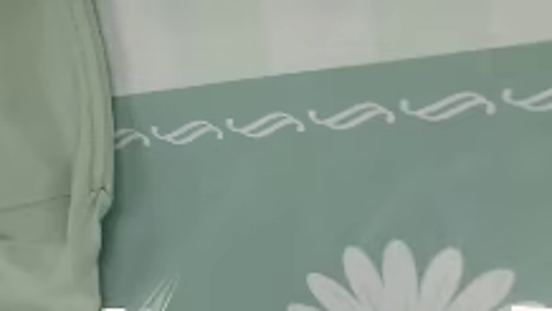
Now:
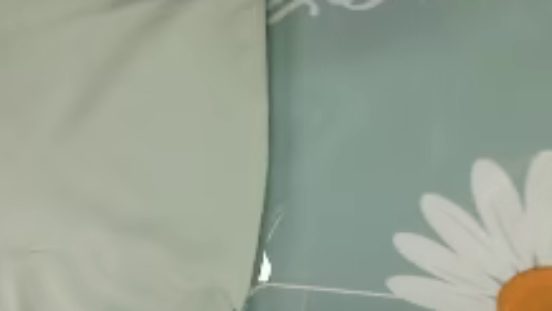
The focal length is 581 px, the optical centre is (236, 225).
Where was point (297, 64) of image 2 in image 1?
[207, 174]
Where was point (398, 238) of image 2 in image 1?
[291, 308]
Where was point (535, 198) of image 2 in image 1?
[390, 275]
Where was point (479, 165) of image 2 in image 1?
[349, 252]
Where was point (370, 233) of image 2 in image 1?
[270, 305]
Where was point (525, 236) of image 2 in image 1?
[385, 304]
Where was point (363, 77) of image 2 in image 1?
[259, 185]
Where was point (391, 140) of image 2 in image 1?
[282, 232]
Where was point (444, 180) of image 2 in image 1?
[324, 263]
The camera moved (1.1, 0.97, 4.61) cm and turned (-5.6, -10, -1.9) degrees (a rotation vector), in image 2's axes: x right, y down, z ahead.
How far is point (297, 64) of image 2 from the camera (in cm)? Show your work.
Match in image 1: (207, 174)
Lens distortion: small
Without the rotation = (207, 174) rotated by (5.6, 10, 1.9) degrees = (312, 116)
Parallax in y = 116 - 64 = 52 px
Pixels from centre = 116 - 225 = -109 px
Depth = (focal length * move down - pixels from centre * move ahead) / parallax = (581 * 0.97 - (-109) * 4.61) / 52 = (563.57 - (-502.49)) / 52 = 1066.06 / 52 = 20.5 cm
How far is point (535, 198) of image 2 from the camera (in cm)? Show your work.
Match in image 1: (390, 275)
Lens distortion: small
Without the rotation = (390, 275) rotated by (5.6, 10, 1.9) degrees = (503, 226)
Parallax in x = 503 - 535 = -32 px
Pixels from centre = 503 - 236 = 267 px
Depth = (focal length * move right - pixels from centre * move ahead) / parallax = (581 * 1.1 - 267 * 4.61) / (-32) = (639.1 - 1230.87) / (-32) = -591.77 / (-32) = 18.5 cm
